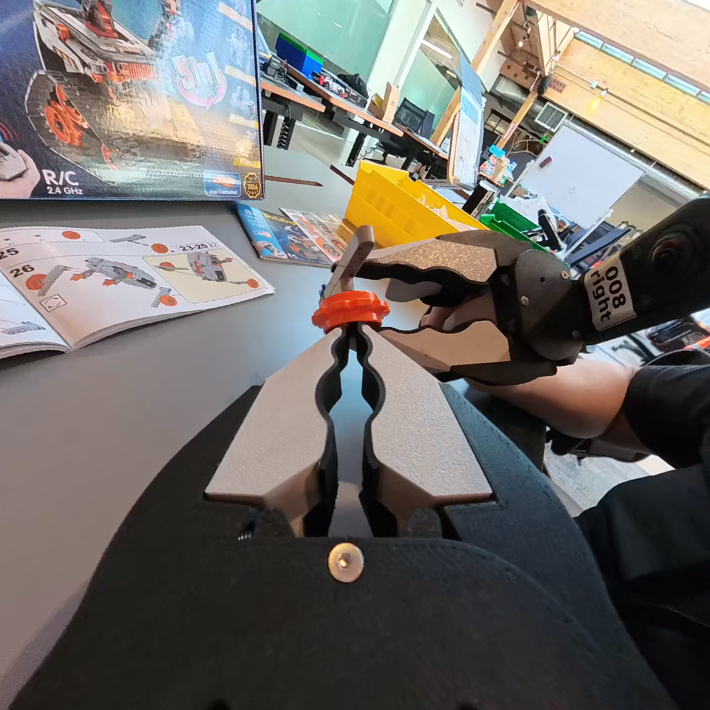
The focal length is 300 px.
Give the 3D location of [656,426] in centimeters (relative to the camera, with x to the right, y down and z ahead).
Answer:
(28.5, 6.8, 28.2)

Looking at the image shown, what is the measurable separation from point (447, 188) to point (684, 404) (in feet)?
5.549

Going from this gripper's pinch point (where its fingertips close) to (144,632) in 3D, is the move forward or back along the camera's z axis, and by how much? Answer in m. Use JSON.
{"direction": "back", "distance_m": 0.110}

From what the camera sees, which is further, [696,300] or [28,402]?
[28,402]

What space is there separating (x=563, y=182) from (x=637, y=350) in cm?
217.8

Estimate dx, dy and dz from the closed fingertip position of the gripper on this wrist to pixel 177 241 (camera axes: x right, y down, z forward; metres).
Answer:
(-0.186, -0.105, 0.160)

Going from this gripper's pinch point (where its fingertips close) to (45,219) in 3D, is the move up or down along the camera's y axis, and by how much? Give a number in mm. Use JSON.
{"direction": "up", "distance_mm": 102}

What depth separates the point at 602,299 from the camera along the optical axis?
179 millimetres

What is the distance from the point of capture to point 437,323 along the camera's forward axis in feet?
0.756

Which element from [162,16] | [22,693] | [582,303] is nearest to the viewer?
[22,693]

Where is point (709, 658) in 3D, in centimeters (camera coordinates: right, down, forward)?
(17.2, 14.7, 14.5)

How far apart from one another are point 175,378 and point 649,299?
0.284 meters

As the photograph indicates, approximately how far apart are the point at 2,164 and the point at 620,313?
424 millimetres

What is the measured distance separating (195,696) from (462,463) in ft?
0.193

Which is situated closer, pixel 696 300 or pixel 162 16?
pixel 696 300

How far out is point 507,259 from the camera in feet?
0.618

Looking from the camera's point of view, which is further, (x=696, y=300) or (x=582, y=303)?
(x=582, y=303)

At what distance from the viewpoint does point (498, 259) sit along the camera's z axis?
18.6 cm

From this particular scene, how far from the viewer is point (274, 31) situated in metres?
3.712

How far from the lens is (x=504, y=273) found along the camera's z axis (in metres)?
0.191

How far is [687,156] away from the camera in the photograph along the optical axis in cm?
489.9

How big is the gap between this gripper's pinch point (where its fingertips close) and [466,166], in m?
1.455

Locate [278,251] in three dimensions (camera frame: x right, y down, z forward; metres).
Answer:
(-0.099, -0.133, 0.384)

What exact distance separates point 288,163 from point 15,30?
0.539m

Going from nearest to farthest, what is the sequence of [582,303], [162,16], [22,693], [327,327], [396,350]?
[22,693] → [396,350] → [327,327] → [582,303] → [162,16]

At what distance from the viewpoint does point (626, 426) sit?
0.304m

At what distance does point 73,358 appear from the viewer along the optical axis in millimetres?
190
